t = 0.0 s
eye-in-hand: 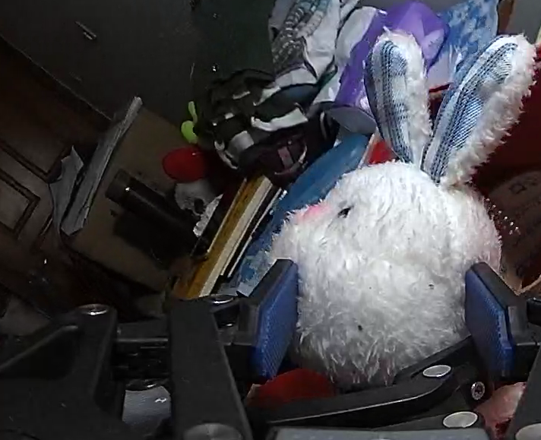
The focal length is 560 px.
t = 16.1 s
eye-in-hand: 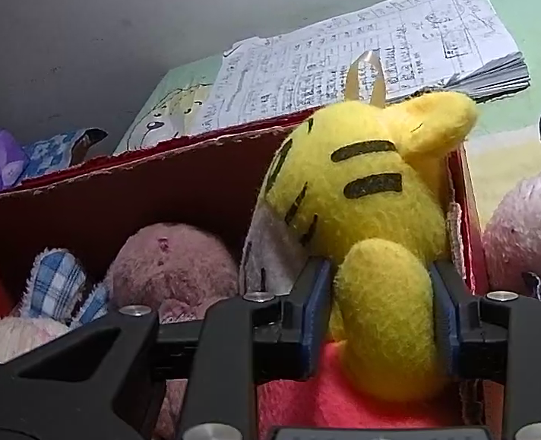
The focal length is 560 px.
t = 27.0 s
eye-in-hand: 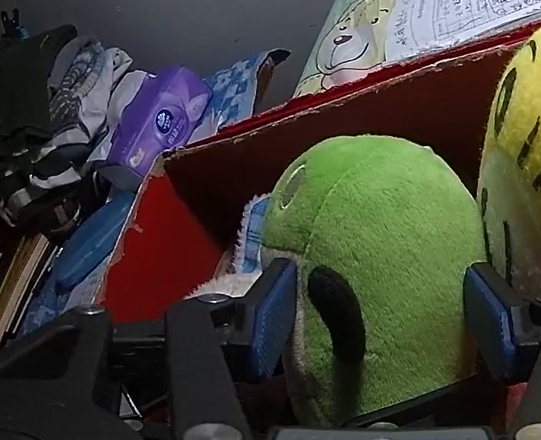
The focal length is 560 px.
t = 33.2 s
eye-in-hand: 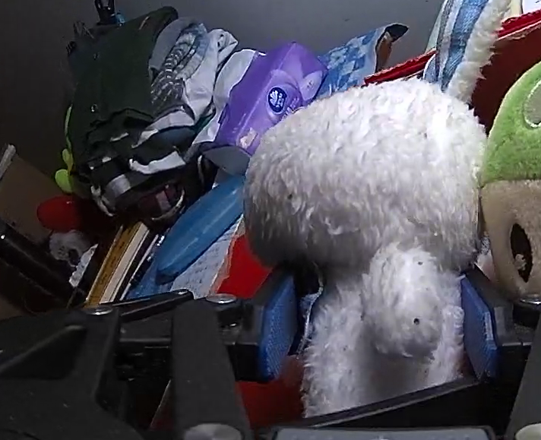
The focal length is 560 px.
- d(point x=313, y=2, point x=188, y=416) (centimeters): 74.2
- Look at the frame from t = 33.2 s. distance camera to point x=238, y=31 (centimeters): 84.8
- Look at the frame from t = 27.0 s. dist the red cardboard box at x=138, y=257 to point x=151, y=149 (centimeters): 35.0
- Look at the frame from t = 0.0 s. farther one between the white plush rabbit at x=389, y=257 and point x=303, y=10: point x=303, y=10
